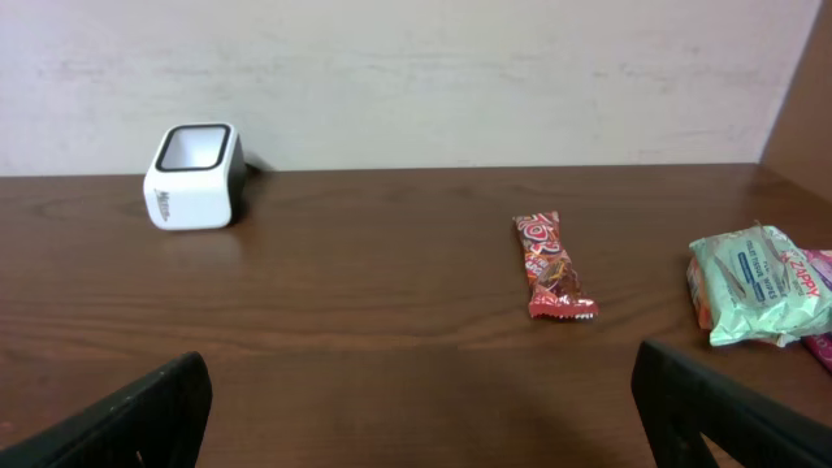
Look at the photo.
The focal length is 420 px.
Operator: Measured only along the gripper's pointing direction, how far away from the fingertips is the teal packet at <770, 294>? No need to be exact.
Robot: approx. 18 cm
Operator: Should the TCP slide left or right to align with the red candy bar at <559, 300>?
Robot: right
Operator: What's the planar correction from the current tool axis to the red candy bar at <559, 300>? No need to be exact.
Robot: right: 12 cm / down: 12 cm
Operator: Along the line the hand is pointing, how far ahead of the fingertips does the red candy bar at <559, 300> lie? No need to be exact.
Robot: approx. 21 cm
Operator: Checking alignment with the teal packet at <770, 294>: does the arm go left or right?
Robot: right
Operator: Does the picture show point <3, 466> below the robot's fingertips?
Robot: yes
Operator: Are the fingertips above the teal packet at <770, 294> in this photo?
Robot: no
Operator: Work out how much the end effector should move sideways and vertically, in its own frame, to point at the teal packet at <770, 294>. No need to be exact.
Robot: right: 25 cm / down: 9 cm
